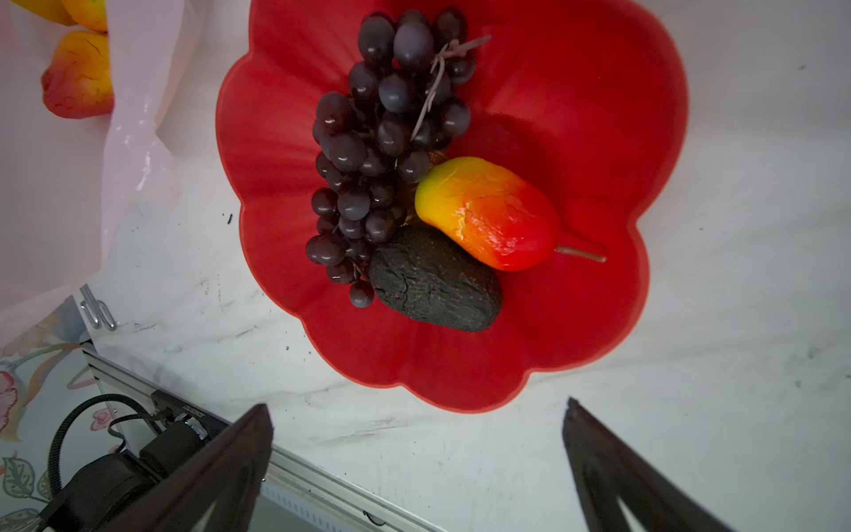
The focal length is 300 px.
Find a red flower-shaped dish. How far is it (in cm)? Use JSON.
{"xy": [574, 95], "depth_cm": 13.4}
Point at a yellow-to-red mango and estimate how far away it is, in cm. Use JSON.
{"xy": [474, 200], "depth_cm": 14.7}
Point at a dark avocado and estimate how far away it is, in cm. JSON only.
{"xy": [432, 283], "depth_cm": 16.7}
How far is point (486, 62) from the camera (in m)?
0.16
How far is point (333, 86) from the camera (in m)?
0.19
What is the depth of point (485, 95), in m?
0.17
